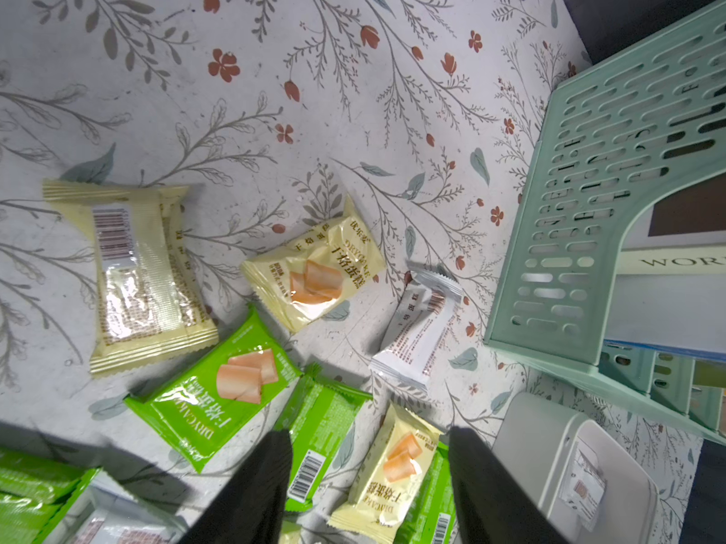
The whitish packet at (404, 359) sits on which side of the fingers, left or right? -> right
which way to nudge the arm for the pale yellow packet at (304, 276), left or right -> left
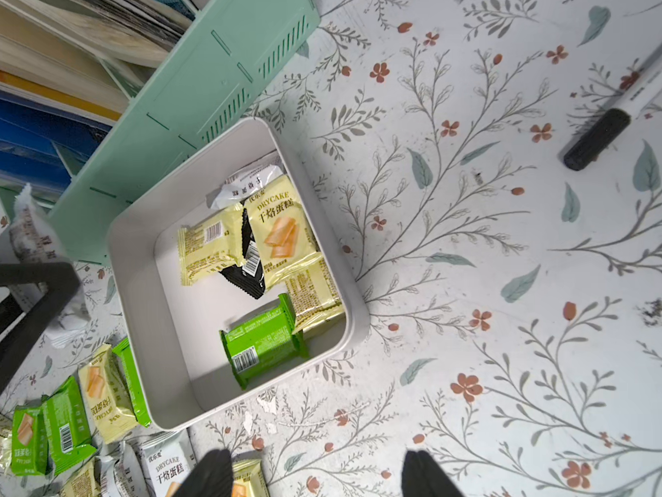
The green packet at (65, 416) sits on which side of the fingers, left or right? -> left
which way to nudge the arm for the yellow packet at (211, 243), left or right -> left
